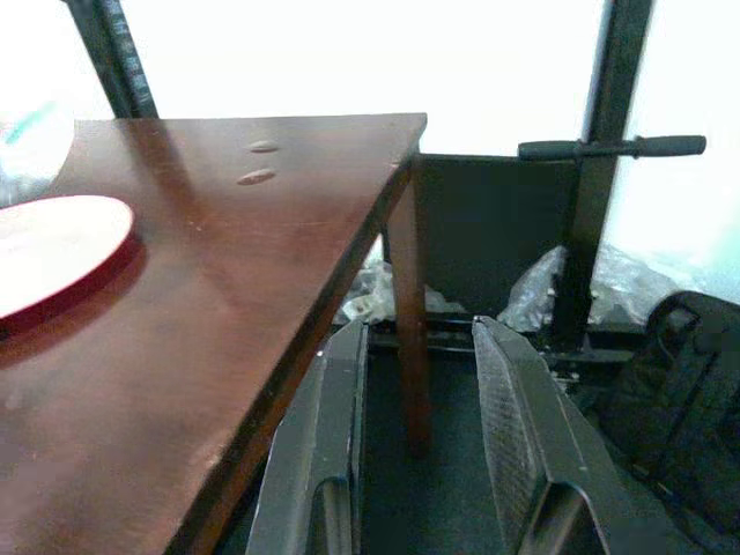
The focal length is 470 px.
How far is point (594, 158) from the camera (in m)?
0.748
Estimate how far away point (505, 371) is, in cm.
8.4
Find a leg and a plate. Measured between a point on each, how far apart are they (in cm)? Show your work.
Leg: pixel (405, 242), depth ≈ 63.5 cm
Plate: pixel (54, 239), depth ≈ 41.9 cm
Offset across the image ≈ 33.2 cm
Depth offset = 63.5 − 41.9 = 21.6 cm
Distance = √(offset across the image² + depth offset²) = √(33.2² + 21.6²) = 39.6 cm
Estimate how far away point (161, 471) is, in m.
0.218
